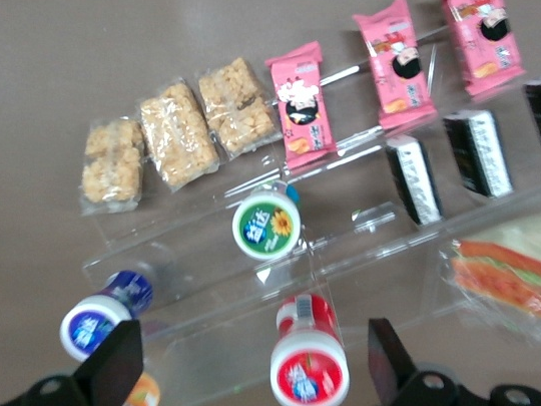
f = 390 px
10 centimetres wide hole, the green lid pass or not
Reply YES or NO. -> YES
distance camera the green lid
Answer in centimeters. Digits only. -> 31.3
